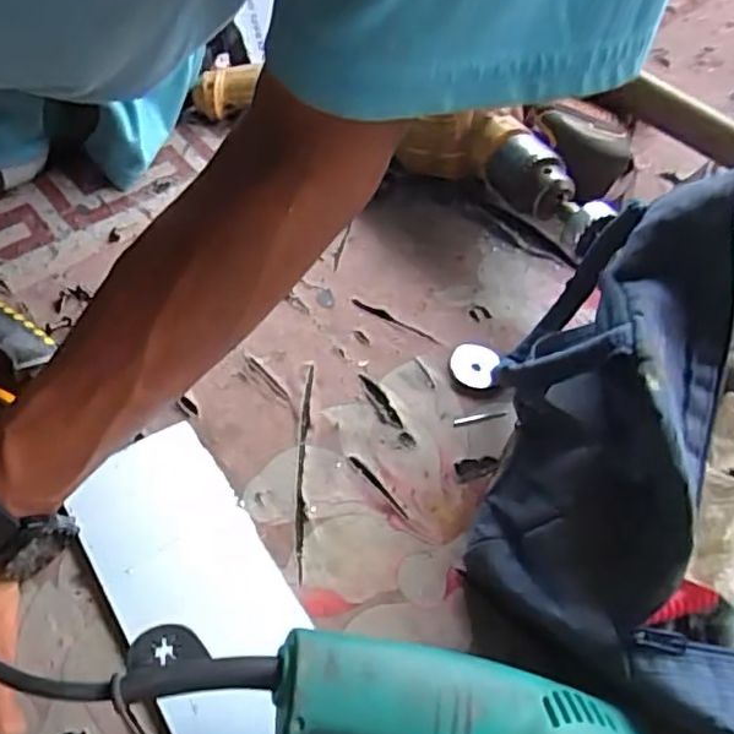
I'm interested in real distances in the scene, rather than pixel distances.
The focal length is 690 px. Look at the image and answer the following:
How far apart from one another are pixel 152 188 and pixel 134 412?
28.0cm

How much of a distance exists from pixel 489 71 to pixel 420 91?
2.7cm

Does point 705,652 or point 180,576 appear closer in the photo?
point 705,652

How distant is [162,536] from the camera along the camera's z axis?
1.166ft

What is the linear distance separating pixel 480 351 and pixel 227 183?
21.3 centimetres

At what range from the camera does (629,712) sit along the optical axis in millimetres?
281

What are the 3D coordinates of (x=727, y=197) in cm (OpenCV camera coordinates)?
(16.2, -7.5, 32.9)

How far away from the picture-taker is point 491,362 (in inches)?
17.47

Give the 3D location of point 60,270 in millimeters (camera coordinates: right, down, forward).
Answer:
(-211, -65, 475)

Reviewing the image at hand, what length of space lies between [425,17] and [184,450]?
10.03 inches

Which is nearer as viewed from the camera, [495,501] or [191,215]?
[191,215]

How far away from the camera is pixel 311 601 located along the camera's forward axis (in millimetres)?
339

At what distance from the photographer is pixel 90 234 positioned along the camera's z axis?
499 mm

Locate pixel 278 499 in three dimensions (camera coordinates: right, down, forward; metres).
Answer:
(-0.049, 0.074, 0.374)

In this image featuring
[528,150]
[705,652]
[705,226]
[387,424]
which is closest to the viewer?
[705,652]

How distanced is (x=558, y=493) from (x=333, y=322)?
19.5 cm

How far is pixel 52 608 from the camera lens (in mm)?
331

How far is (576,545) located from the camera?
318 mm

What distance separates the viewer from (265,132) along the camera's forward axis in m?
0.285

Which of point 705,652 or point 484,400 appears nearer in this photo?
point 705,652

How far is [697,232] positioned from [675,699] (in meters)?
0.208

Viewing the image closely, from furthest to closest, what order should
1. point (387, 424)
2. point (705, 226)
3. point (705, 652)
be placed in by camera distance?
point (387, 424) > point (705, 226) > point (705, 652)

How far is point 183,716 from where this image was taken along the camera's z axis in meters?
0.297
